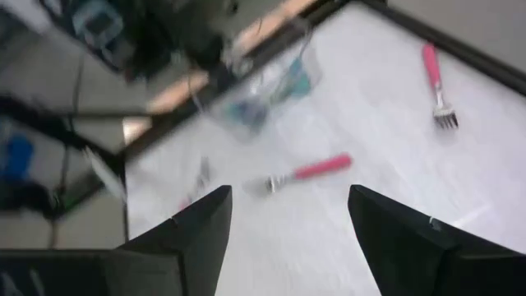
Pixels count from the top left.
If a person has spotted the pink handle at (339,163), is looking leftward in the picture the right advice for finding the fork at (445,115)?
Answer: no
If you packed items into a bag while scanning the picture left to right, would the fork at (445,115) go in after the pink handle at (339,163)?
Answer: yes
